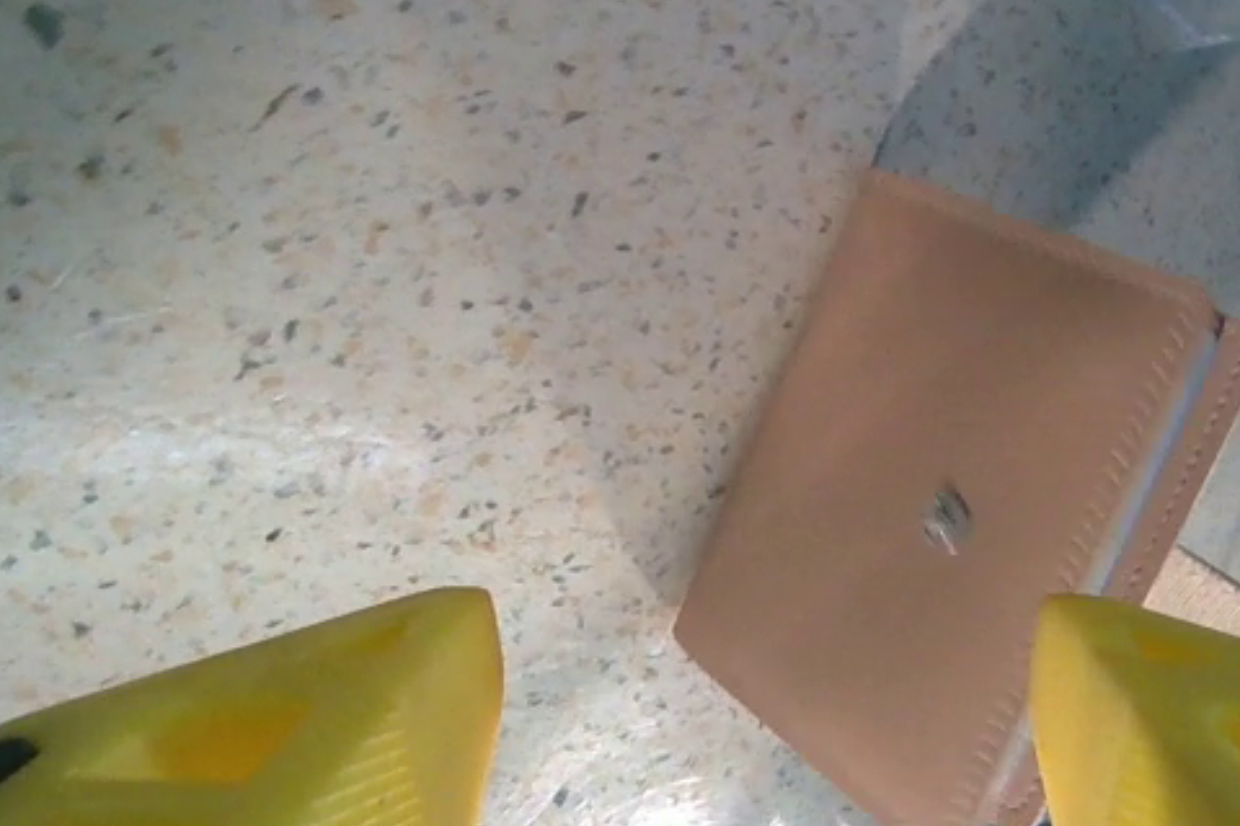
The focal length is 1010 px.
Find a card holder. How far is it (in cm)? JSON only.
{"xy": [998, 416], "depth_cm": 17.7}
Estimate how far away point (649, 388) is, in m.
0.18
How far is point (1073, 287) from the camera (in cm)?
17.0
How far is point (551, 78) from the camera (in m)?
0.15
